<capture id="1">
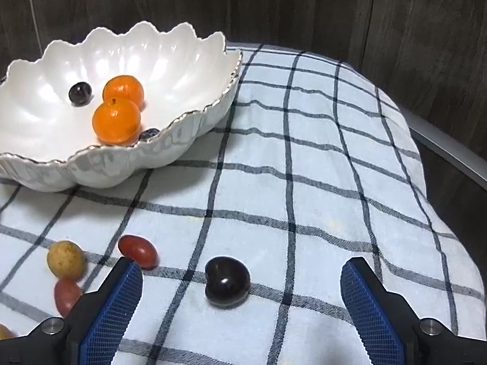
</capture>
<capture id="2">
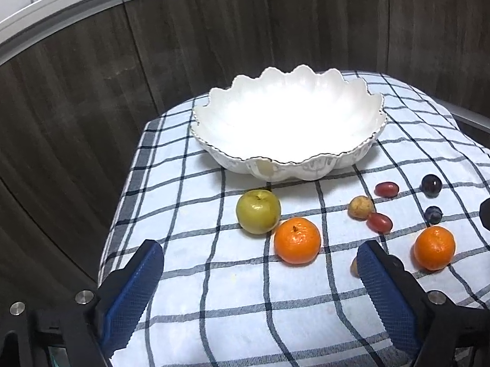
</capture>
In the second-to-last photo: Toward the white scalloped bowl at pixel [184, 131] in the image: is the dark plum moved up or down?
up

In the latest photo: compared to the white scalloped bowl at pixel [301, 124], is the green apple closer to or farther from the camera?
closer

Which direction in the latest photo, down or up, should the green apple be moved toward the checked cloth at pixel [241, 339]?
down

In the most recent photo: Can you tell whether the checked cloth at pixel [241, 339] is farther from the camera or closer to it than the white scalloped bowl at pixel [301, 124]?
closer

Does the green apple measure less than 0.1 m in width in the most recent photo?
yes

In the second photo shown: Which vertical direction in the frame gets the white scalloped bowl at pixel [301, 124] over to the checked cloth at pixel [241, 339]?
down

